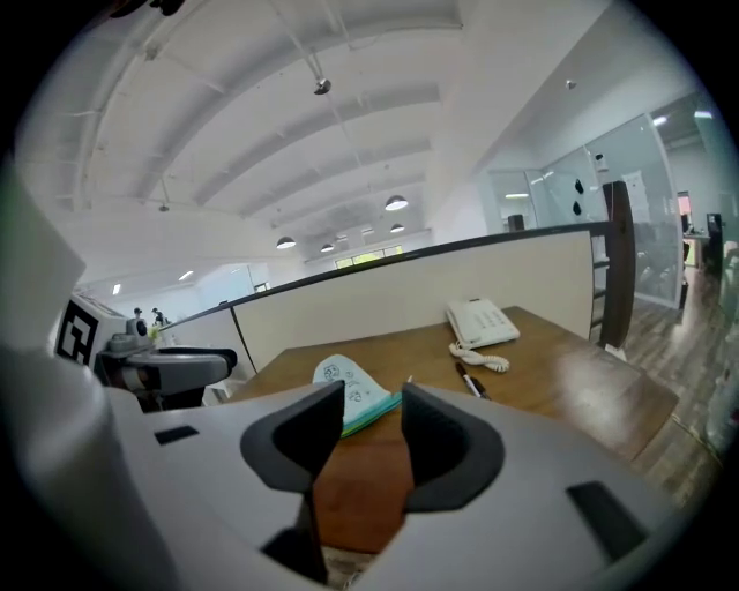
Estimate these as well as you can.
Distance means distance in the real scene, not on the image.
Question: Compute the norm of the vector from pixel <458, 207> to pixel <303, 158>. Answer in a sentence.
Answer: The actual distance between pixel <458, 207> and pixel <303, 158> is close to 3.55 m.

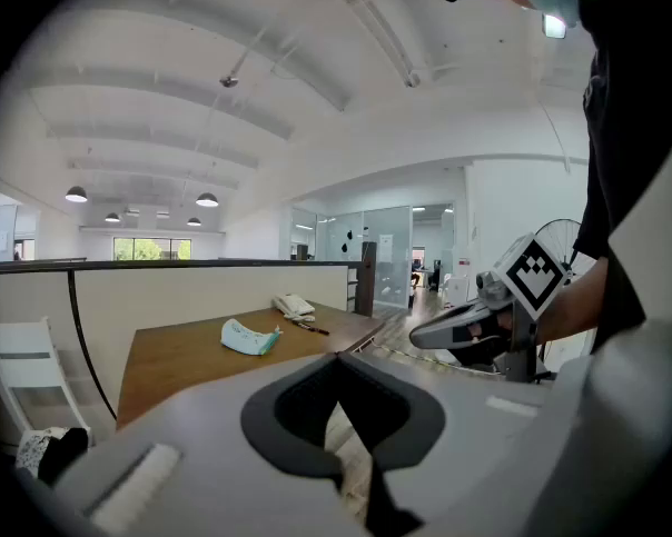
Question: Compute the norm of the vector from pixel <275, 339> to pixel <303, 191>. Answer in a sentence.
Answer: The actual distance between pixel <275, 339> and pixel <303, 191> is close to 2.96 m.

